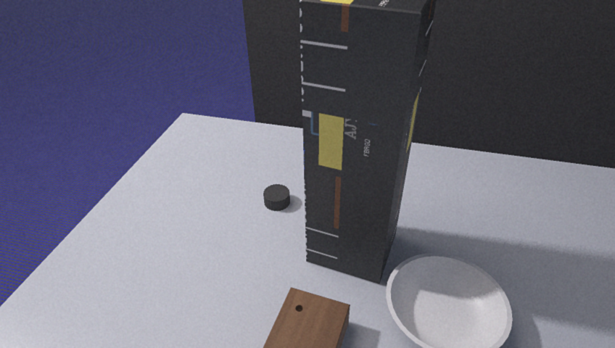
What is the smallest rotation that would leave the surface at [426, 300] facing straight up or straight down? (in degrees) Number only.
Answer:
0
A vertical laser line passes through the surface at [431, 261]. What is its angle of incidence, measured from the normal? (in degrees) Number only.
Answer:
64
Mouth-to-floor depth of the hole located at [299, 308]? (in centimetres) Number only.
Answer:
0.5
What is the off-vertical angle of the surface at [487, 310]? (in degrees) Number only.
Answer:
45
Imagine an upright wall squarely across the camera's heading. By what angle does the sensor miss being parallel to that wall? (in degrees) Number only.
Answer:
39
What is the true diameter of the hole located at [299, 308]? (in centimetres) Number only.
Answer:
0.5
